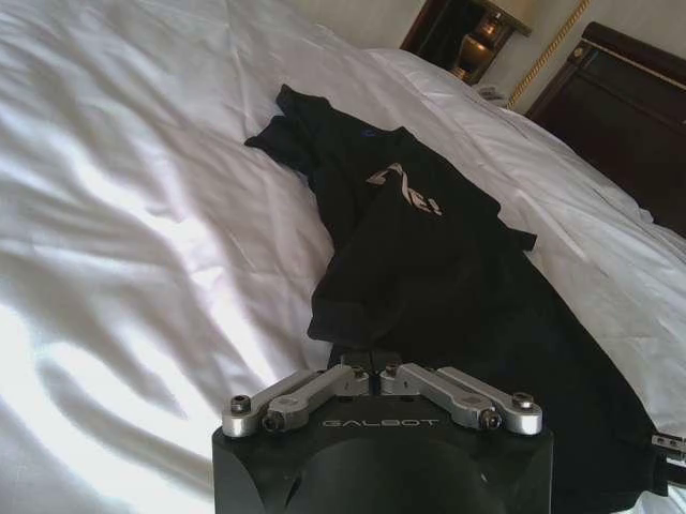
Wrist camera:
**For the surface at (54,422) and the surface at (634,26), whose distance to the camera is larger? Answer in JSON.**
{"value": "surface at (634,26)"}

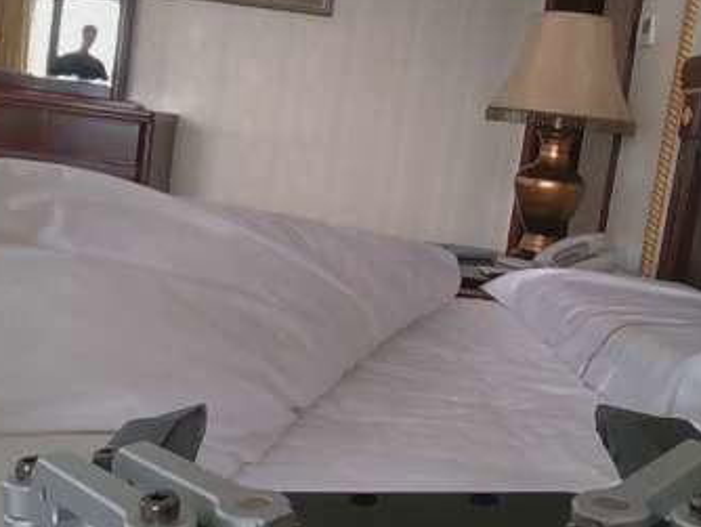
**For the surface at (236,395) and the surface at (435,137), whose distance to the camera is larger? Answer in JSON.**
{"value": "surface at (435,137)"}

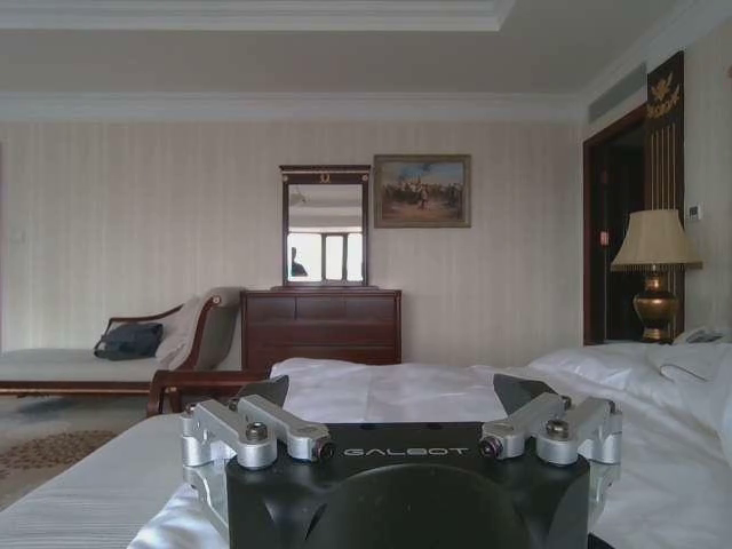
**For the surface at (146,500) and the surface at (142,355), whose distance to the camera is larger? Answer in JSON.**
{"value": "surface at (142,355)"}

